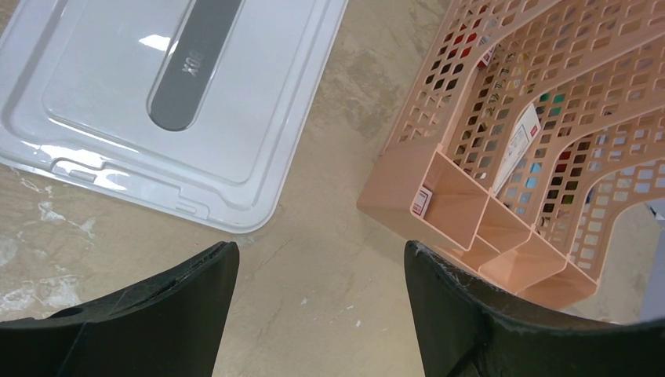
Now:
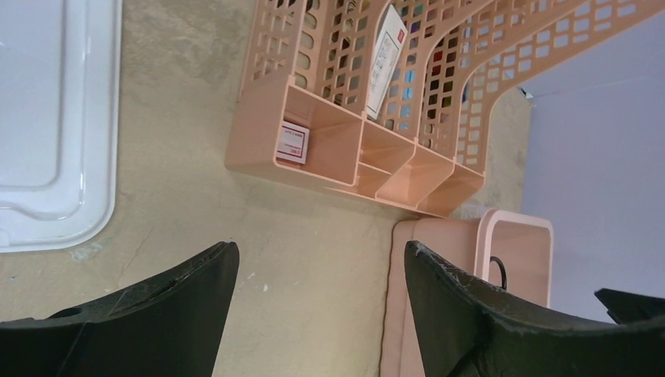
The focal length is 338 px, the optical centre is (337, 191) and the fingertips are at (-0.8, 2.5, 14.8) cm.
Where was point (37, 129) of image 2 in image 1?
[246, 145]
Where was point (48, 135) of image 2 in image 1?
[252, 151]
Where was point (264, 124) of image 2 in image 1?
[402, 178]
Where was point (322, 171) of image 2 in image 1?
[443, 230]
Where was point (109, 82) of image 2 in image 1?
[300, 121]
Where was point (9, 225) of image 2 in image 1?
[211, 205]
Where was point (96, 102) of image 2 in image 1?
[288, 134]
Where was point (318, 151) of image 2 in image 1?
[436, 214]
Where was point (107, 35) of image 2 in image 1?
[309, 88]
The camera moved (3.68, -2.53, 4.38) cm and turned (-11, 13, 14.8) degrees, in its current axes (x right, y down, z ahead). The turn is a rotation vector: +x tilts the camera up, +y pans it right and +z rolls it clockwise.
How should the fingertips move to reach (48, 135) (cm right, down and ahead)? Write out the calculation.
Same point in image 1: (252, 151)
Lens distortion: small
Without the rotation = (252, 151) rotated by (11, -13, -14.8) degrees = (142, 114)
Parallax in x = 142 − 48 = 94 px
Pixels from centre = 142 − 337 = -195 px
Depth = (focal length × move right − pixels from centre × move ahead) / parallax = (338 × 3.68 − (-195) × 4.38) / 94 = (1243.84 − (-854.1)) / 94 = 2097.94 / 94 = 22.3 cm
Right of the camera ≈ -19.4 cm
Down from the camera ≈ -3.7 cm
From the fingertips = (right, down, depth) − fingertips = (-19.4, -3.7, 22.3) − (-0.8, 2.5, 14.8) = (-18.6, -6.2, 7.5) cm
Between the fingers? no
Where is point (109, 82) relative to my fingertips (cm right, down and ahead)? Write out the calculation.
Same point in image 1: (300, 121)
Lens distortion: small
Without the rotation = (300, 121) rotated by (11, -13, -14.8) degrees = (187, 68)
Parallax in x = 187 − 109 = 78 px
Pixels from centre = 187 − 337 = -150 px
Depth = (focal length × move right − pixels from centre × move ahead) / parallax = (338 × 3.68 − (-150) × 4.38) / 78 = (1243.84 − (-657)) / 78 = 1900.84 / 78 = 24.4 cm
Right of the camera ≈ -16.7 cm
Down from the camera ≈ -8.0 cm
From the fingertips = (right, down, depth) − fingertips = (-16.7, -8.0, 24.4) − (-0.8, 2.5, 14.8) = (-15.9, -10.5, 9.6) cm
Between the fingers? no
